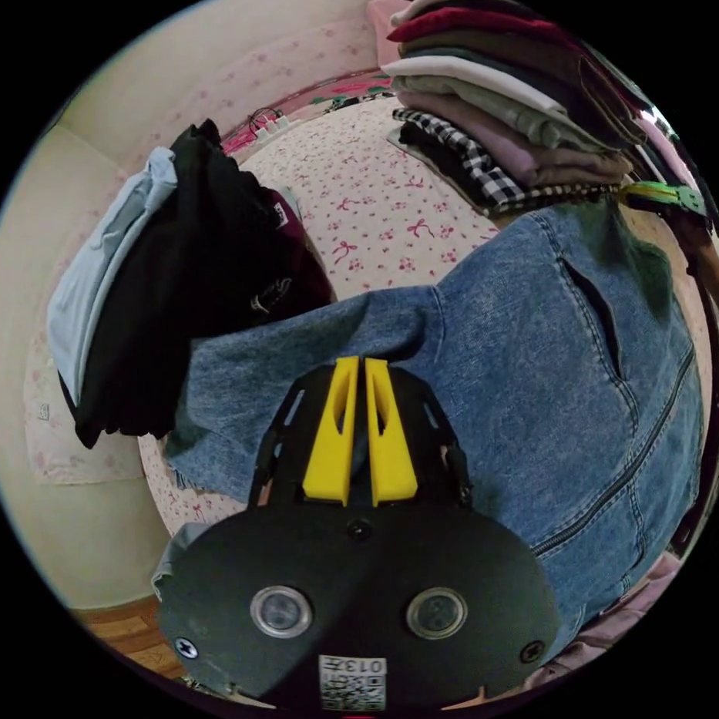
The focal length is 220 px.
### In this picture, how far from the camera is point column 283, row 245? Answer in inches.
around 7.1 in

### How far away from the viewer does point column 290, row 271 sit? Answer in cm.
around 19.0 cm

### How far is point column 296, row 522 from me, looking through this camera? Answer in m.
around 0.046 m

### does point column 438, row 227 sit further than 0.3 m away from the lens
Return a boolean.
false

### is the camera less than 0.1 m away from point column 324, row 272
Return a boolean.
false

